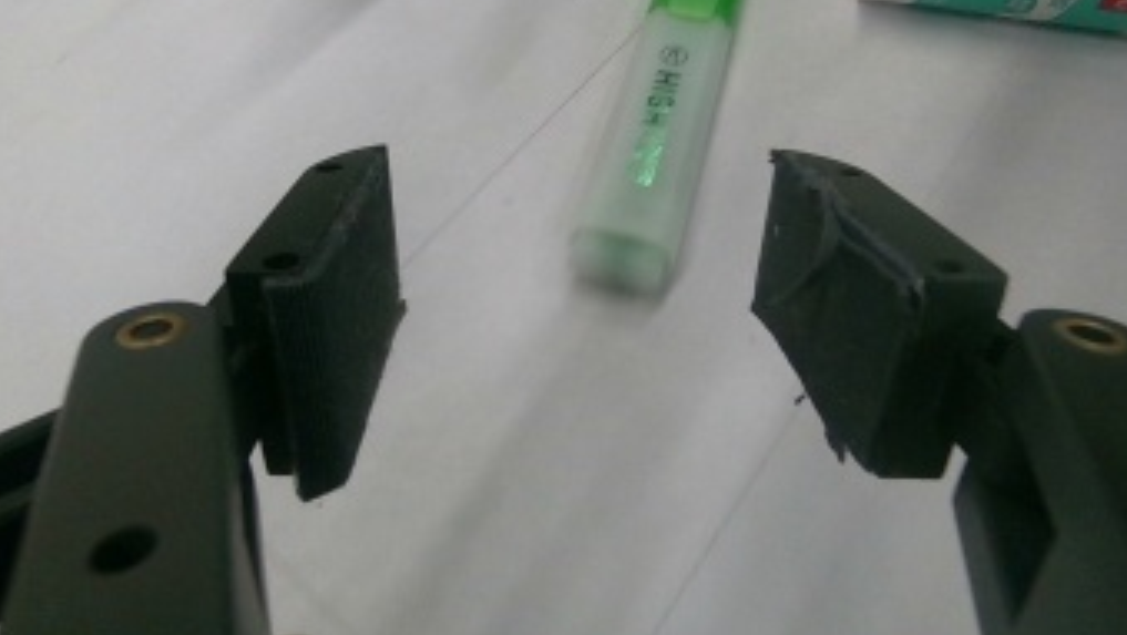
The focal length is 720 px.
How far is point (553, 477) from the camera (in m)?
0.149
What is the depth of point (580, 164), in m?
0.188
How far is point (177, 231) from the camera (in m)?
0.183
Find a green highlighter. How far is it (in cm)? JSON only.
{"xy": [666, 108], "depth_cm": 17.7}
